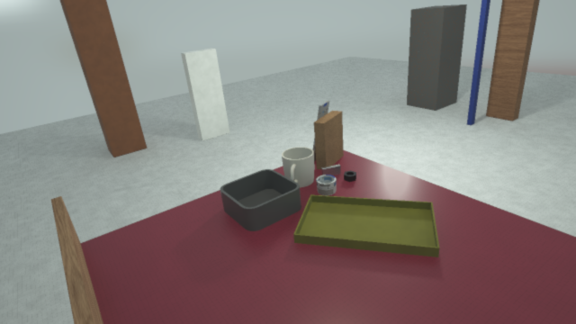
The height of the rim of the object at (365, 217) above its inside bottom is 1.8 cm.
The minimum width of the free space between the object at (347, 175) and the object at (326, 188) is 4.8 cm.
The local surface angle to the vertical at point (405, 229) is 90 deg.
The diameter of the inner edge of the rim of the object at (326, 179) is 4.3 cm.
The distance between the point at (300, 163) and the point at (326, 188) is 9.5 cm.
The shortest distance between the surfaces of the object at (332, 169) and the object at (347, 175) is 2.2 cm.
